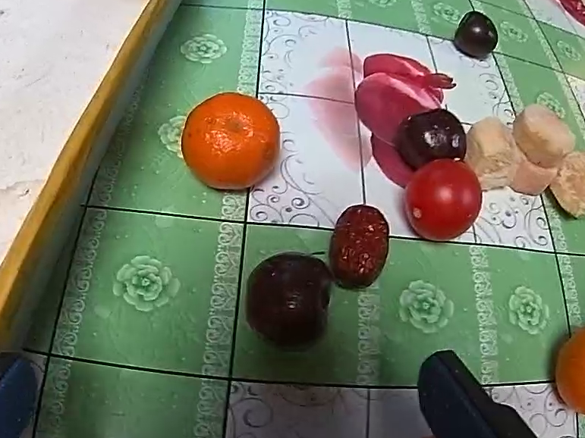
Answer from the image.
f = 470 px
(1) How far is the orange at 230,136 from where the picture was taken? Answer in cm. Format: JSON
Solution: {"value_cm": 15.8}
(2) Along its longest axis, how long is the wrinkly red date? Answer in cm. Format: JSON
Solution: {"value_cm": 2.9}
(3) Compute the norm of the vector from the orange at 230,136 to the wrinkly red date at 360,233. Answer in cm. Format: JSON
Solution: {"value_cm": 5.5}
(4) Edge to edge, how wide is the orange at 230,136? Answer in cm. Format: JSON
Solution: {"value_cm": 3.5}
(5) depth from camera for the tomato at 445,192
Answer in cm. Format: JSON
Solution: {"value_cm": 15.4}
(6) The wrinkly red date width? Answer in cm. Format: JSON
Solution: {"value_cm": 2.0}
